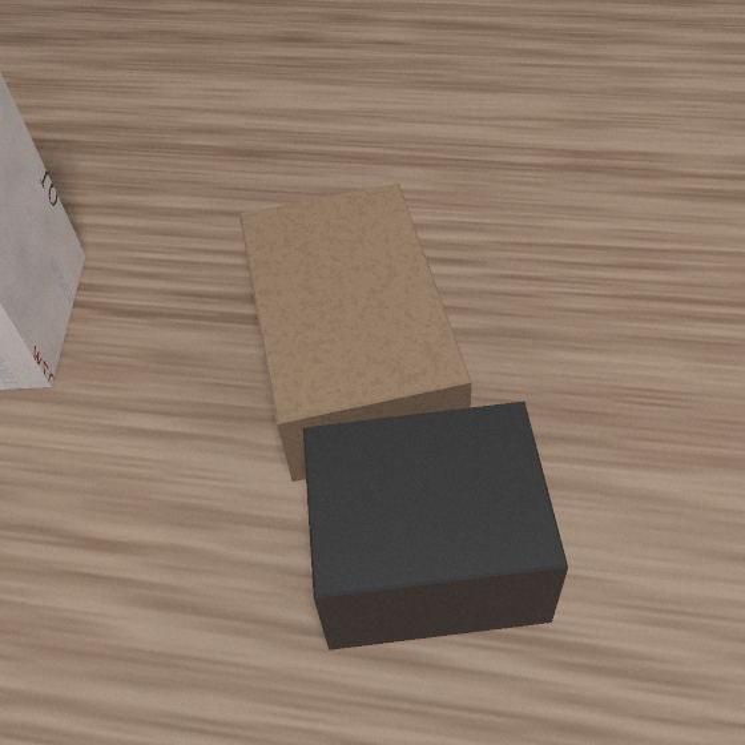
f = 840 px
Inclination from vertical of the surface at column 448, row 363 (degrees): 90
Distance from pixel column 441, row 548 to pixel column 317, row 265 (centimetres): 13
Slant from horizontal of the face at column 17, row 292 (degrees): 90
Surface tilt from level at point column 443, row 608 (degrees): 90
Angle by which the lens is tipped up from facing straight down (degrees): 37
